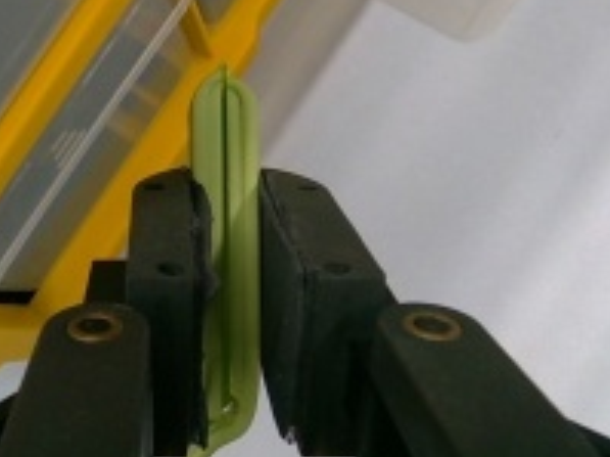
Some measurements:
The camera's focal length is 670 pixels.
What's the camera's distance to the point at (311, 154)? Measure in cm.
28 centimeters
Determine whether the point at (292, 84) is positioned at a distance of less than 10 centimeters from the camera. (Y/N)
N
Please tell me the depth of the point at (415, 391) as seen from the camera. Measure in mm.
67 millimeters
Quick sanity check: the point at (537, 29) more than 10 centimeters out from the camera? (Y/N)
Y
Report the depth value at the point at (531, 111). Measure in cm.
28 centimeters
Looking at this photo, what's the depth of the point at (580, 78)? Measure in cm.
28 centimeters
